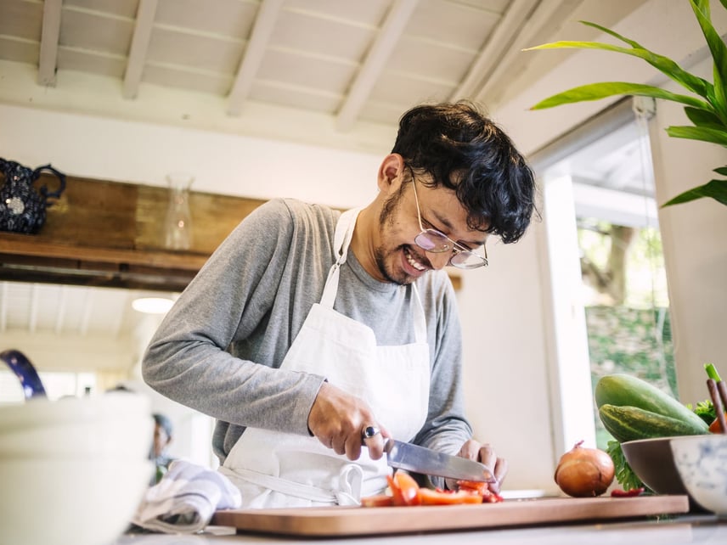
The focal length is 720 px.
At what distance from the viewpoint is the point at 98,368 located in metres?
3.25

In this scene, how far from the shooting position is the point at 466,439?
1837 millimetres

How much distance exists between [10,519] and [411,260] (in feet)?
3.73

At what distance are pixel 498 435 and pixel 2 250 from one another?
2.17m

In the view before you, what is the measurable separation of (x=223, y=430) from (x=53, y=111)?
2017 millimetres

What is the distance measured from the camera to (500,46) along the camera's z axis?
3.12 m

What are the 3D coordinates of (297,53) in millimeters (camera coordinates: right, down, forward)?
(-283, -946, 3113)

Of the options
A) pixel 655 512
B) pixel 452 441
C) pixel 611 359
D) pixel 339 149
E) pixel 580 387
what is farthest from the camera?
pixel 611 359

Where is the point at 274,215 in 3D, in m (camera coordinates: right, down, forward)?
(-0.20, -0.13, 1.66)

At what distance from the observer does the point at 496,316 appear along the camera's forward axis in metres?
3.30

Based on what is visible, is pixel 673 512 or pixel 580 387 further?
pixel 580 387

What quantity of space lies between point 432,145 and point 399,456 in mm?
674

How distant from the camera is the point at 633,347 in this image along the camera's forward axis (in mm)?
4352

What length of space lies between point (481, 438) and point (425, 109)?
206cm

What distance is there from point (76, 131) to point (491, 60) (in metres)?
1.83

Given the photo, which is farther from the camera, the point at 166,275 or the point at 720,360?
the point at 166,275

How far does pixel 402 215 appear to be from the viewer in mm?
1646

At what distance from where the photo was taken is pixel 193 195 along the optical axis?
10.7 feet

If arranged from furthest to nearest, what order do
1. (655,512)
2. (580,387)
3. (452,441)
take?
(580,387) → (452,441) → (655,512)

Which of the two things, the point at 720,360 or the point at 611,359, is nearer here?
the point at 720,360

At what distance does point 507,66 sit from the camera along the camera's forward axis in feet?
10.6

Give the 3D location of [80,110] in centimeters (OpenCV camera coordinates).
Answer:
(-122, -70, 314)

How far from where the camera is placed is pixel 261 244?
5.28 feet
